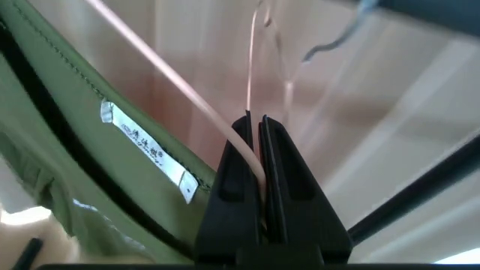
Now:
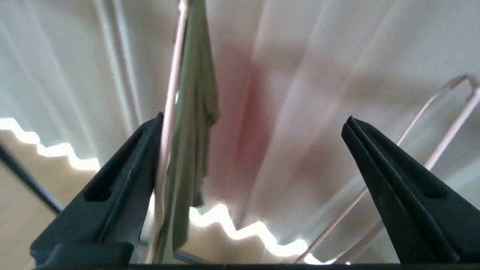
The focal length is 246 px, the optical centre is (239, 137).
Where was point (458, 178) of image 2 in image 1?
[357, 160]
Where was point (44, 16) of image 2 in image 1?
out of view
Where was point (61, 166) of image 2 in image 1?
out of view
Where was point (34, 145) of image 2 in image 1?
out of view
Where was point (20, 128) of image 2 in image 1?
out of view
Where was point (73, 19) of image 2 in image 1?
out of view
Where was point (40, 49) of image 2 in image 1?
out of view
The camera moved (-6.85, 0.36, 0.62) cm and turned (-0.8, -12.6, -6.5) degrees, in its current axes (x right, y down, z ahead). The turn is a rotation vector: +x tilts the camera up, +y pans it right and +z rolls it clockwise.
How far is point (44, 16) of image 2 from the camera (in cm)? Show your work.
Match in image 1: out of view, so can't triangulate
Depth by eye ≈ 46.2 cm
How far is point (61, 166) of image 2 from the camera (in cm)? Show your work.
Match in image 1: out of view, so can't triangulate
Depth by eye ≈ 102.3 cm
